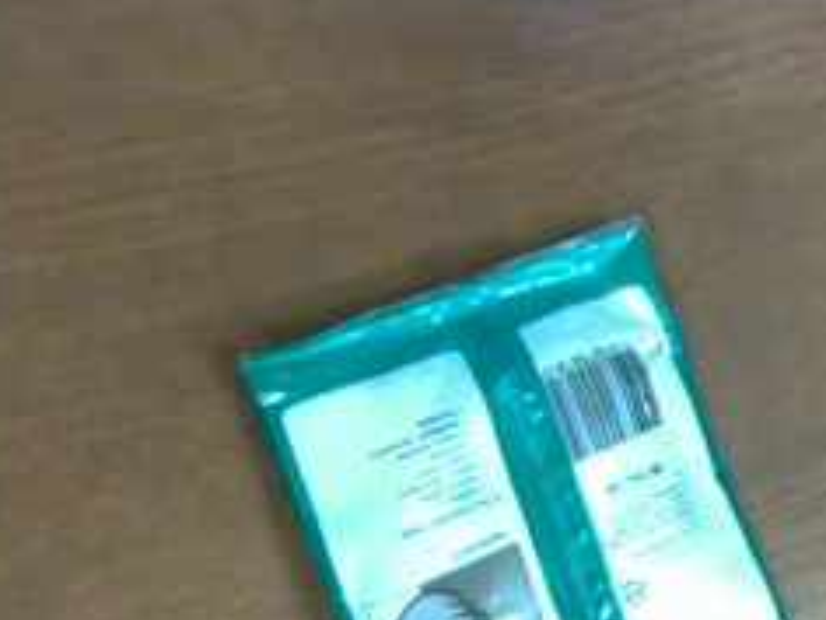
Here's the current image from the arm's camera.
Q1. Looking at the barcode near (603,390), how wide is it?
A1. 3.3 cm

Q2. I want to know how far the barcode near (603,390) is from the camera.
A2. 36.9 cm

